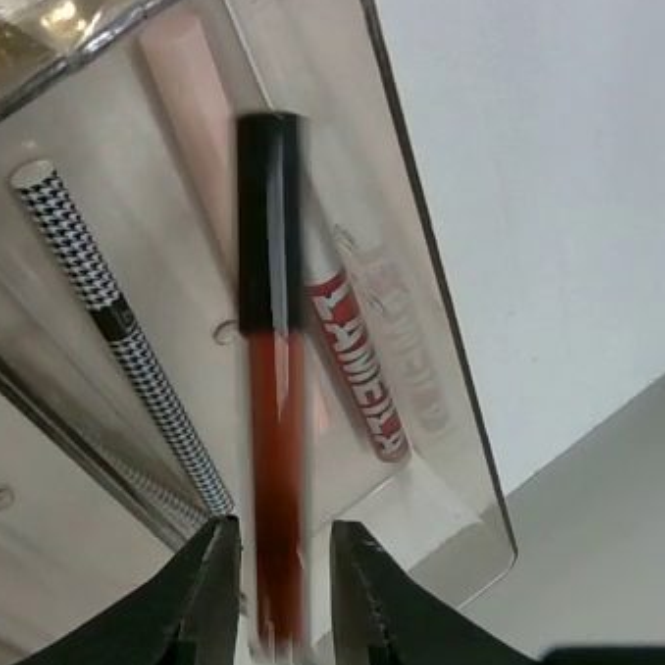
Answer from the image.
Should a hand pushing the houndstooth pencil @ (120,352) toward the gripper rest on its left side, camera's view?
=> yes
After rotating the picture a whole turn, is the red-lettered tube @ (359,361) on the left or right of the houndstooth pencil @ (120,352)?
=> right
